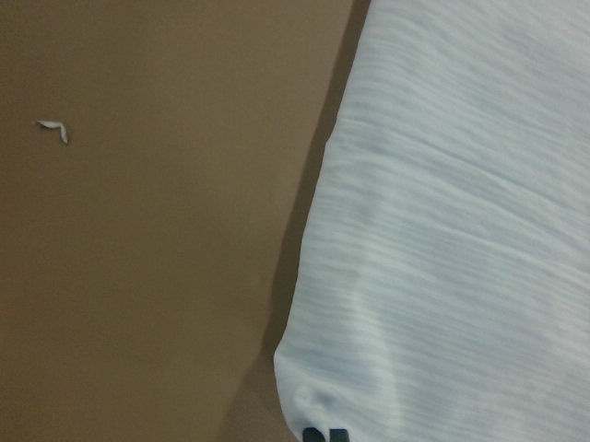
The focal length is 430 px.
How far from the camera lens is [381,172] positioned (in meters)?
0.180

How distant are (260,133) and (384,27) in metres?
0.071

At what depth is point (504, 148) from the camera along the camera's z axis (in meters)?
0.193

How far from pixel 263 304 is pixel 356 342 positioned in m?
0.042

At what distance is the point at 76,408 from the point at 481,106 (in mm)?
214

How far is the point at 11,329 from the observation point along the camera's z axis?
0.169 m

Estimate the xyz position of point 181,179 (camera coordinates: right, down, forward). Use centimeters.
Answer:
(-4.7, -1.9, 17.8)

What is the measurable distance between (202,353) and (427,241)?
106mm

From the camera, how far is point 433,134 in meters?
0.186

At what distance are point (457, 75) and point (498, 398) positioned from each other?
14.5 centimetres

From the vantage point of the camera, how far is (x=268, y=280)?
0.183 m

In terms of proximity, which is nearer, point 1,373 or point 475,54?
point 1,373

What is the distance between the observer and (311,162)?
0.609ft

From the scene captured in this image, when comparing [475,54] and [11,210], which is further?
[475,54]

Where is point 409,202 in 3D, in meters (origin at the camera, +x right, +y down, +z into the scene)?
(0.049, -0.009, 0.183)

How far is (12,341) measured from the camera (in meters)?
0.169

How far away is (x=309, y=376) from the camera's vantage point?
16.8cm

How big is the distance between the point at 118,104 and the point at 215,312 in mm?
95

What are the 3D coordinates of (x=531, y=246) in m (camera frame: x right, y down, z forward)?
(0.107, 0.010, 0.195)

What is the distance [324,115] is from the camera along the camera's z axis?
18.6cm
